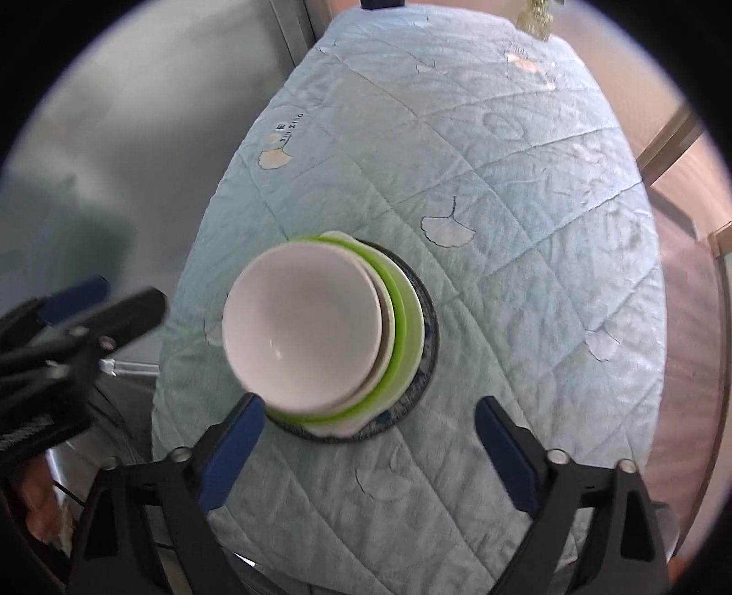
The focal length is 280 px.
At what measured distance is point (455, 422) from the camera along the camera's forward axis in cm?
20.3

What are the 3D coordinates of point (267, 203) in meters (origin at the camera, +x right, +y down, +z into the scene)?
(-0.105, -0.115, 0.260)

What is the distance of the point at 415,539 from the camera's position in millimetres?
183

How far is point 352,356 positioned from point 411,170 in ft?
0.678

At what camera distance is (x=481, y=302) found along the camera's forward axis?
0.219 m

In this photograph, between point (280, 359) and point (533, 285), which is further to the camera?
point (533, 285)

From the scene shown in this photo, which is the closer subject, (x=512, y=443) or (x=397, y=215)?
(x=512, y=443)

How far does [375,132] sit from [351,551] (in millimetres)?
426

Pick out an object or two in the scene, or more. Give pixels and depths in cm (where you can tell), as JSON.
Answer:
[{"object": "blue patterned plate", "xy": [428, 330]}, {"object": "green bowl", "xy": [403, 316], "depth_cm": 14.9}, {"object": "light blue quilted cloth", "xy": [503, 183], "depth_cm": 24.0}, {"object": "white bowl", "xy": [302, 330], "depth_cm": 14.5}]

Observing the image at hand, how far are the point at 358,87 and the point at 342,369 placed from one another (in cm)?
37.1

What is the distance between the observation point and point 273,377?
0.468 ft

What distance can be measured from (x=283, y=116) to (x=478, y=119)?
0.249 m

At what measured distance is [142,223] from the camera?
0.489 metres

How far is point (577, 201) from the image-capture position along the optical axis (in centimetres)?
22.8

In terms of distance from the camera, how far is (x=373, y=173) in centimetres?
25.5

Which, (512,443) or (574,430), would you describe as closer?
(512,443)

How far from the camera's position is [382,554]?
182 mm

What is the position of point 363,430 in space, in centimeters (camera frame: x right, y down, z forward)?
(-0.4, 8.9, 20.5)
